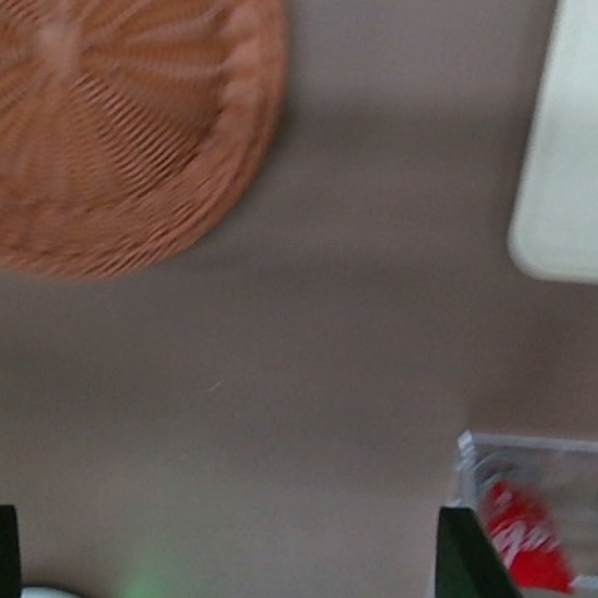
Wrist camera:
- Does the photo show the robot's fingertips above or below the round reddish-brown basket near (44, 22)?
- below
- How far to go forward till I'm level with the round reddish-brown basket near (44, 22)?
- about 32.6 cm
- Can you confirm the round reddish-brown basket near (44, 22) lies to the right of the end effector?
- no
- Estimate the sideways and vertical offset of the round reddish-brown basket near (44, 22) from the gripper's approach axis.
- 14.2 cm left, 17.3 cm up
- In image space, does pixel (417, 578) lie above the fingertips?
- no
